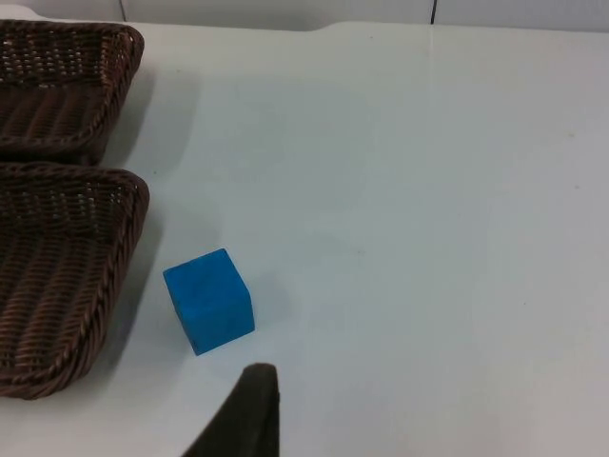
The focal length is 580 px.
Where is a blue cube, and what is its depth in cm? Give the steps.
Pixel: (210, 300)
Endpoints: (194, 259), (229, 340)
Span in the image = sqrt((229 - 194)**2 + (340 - 259)**2) = 88 px
Actual span ~ 6.7 cm
Depth = focal length * actual span / span in the image = 580 * 6.7 / 88 = 44.2 cm
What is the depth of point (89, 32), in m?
0.598
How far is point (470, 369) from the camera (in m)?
0.425
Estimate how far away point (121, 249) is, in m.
0.419
